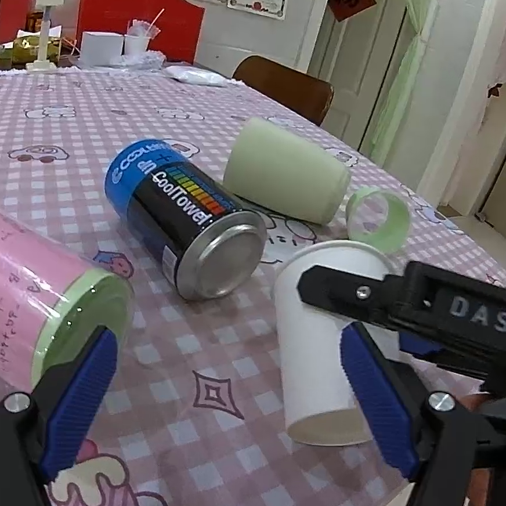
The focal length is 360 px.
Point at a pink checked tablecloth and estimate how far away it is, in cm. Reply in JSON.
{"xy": [4, 138], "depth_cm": 35.3}
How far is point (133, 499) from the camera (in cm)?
11.3
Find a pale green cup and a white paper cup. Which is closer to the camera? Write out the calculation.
Pale green cup: at (282, 179), depth ~ 30.3 cm
White paper cup: at (311, 341), depth ~ 14.7 cm
Comparison: 14.7 < 30.3
Closer: white paper cup
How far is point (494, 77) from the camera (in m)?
1.71
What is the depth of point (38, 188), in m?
0.28
